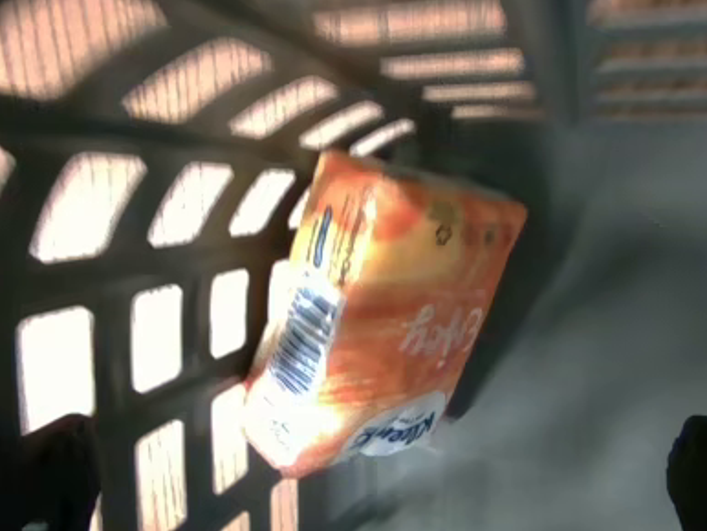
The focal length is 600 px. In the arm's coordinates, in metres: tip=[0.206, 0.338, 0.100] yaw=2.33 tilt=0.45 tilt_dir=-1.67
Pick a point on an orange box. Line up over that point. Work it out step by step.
Orange box: pixel (407, 235)
Spot straight below the gripper: (438, 359)
Error right in the picture: about -0.004 m
Error up in the picture: about 0.032 m
Picture right, in the arm's axes = (cos(yaw), sin(yaw)) = (cos(2.33), sin(2.33)) = (-0.688, 0.725)
Picture up, in the arm's axes = (-sin(yaw), cos(yaw)) = (-0.725, -0.688)
Move = error right * picture right + error up * picture up = -0.004 * (-0.688, 0.725) + 0.032 * (-0.725, -0.688) = (-0.020, -0.025) m
Goal = tip + move = (0.206, 0.338) + (-0.020, -0.025) = (0.186, 0.313) m
Distance to move = sqrt((-0.020)^2 + (-0.025)^2) = 0.032 m
Lined up to begin with (within 0.02 m)? 0.032 >= 0.02, so no
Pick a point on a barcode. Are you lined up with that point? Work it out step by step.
Barcode: pixel (314, 312)
Spot straight below the gripper: (438, 359)
Error right in the picture: about -0.025 m
Error up in the picture: about 0.013 m
Picture right, in the arm's axes = (cos(yaw), sin(yaw)) = (cos(2.33), sin(2.33)) = (-0.688, 0.725)
Picture up, in the arm's axes = (-sin(yaw), cos(yaw)) = (-0.725, -0.688)
Move = error right * picture right + error up * picture up = -0.025 * (-0.688, 0.725) + 0.013 * (-0.725, -0.688) = (0.008, -0.027) m
Goal = tip + move = (0.206, 0.338) + (0.008, -0.027) = (0.214, 0.311) m
Distance to move = sqrt(0.008^2 + (-0.027)^2) = 0.028 m
Lined up (within 0.02 m)? 0.028 >= 0.02, so no
